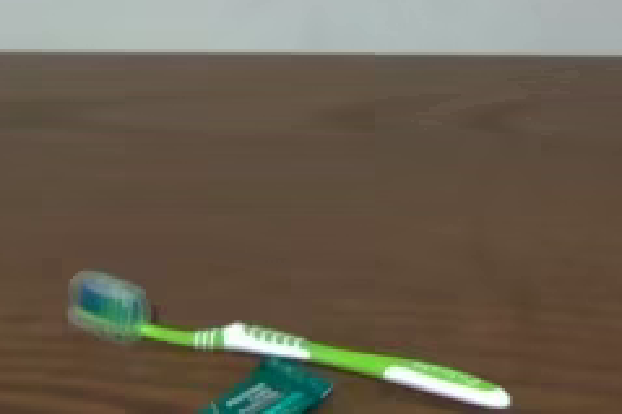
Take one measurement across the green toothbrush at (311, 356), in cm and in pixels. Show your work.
Actual span ~ 18.9 cm
Edges: (69, 296), (508, 406)
Span in pixels = sqrt((508 - 69)**2 + (406 - 296)**2) = 453 px
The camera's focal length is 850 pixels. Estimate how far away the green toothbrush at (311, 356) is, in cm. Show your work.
Depth = focal length * actual span / span in pixels = 850 * 18.9 / 453 = 35.5 cm
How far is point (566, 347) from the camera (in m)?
0.358
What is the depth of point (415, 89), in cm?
57.2
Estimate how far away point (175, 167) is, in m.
0.486
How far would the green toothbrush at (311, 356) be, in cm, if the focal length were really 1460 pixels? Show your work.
Depth = focal length * actual span / span in pixels = 1460 * 18.9 / 453 = 60.9 cm
